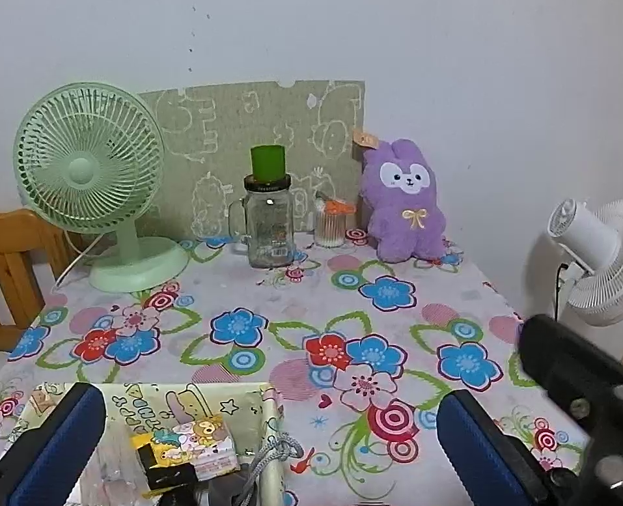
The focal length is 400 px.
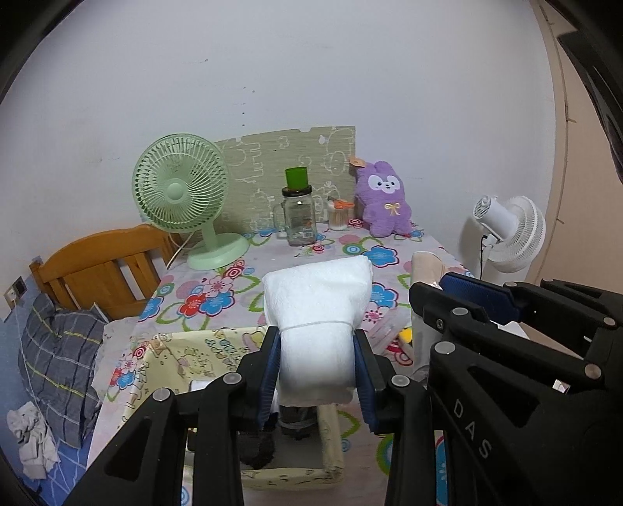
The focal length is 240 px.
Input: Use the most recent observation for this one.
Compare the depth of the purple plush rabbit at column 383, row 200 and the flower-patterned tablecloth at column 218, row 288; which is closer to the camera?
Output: The flower-patterned tablecloth
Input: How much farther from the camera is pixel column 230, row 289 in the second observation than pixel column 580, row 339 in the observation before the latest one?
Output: 382 mm
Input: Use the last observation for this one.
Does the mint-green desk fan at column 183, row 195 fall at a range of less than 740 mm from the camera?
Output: Yep
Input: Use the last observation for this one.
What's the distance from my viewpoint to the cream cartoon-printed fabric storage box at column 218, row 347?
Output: 241 mm
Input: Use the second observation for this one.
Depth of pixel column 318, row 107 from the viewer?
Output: 539 mm
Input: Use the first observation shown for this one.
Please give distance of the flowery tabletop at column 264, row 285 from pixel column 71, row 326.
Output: 295 mm
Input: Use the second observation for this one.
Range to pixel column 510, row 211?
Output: 615 mm
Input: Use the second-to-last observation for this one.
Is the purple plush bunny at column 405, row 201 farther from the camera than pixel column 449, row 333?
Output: Yep
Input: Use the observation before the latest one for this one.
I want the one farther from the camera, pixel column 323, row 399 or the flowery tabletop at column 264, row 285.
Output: The flowery tabletop at column 264, row 285
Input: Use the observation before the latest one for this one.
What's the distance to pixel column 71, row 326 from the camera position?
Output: 492 mm
